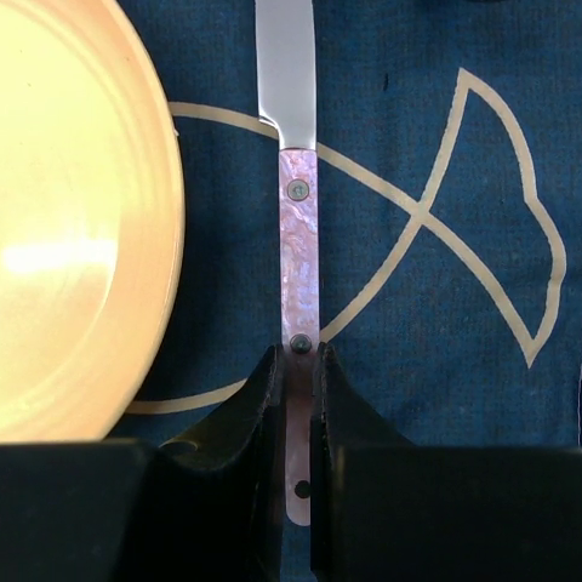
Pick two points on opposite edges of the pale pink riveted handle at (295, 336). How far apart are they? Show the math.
True size ≈ 1.1 cm
Endpoints: (282, 337), (319, 336)
Apparent size = √((319 - 282)² + (337 - 336)²) = 37 px
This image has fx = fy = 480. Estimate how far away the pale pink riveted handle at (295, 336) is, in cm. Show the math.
Depth = focal length · true size / apparent size = 480 · 1.1 / 37 = 14.3 cm
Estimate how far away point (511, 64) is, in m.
0.15
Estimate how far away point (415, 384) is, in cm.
16.2
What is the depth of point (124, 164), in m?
0.16
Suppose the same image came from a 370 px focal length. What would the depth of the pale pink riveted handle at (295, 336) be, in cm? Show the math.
Depth = focal length · true size / apparent size = 370 · 1.1 / 37 = 11.0 cm
